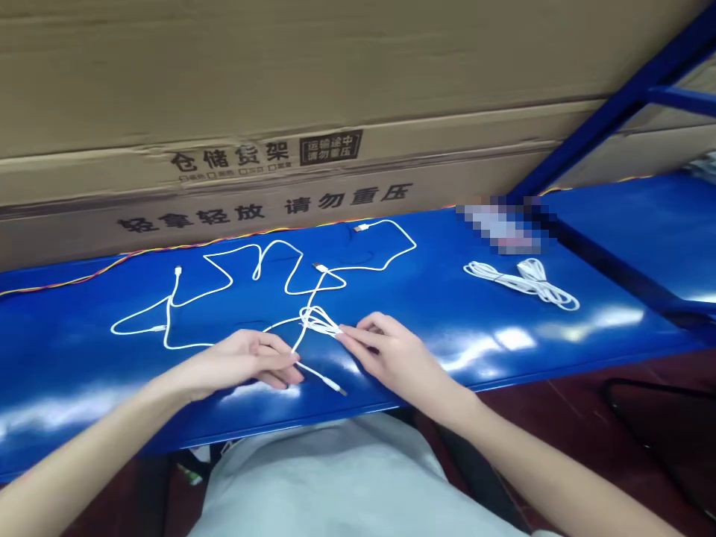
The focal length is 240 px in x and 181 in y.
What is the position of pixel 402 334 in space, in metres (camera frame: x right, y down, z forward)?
(0.046, 0.101, 0.298)

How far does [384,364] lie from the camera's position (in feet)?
0.923

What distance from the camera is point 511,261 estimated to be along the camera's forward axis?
495mm

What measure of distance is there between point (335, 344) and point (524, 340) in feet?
0.853

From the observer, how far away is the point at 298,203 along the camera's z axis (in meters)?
0.392

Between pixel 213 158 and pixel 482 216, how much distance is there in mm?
497

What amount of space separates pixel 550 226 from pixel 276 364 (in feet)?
2.092

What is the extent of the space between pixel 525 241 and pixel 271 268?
44.9cm

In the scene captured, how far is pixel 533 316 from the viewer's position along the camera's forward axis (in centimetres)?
43.3

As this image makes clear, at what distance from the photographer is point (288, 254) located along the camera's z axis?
0.411 metres

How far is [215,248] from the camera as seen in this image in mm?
392

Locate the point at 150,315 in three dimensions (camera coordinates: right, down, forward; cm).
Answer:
(-32.2, 9.9, 30.0)

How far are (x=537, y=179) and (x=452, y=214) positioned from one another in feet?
0.464

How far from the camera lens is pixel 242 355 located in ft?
0.727

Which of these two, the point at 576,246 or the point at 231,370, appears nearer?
the point at 231,370

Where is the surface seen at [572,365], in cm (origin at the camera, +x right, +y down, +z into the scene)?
(26.1, 16.4, 38.9)

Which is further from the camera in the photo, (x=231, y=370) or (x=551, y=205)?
(x=551, y=205)

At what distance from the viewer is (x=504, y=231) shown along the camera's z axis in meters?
0.523

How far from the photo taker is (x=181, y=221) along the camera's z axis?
1.093 feet

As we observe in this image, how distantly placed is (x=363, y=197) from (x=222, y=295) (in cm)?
33.4
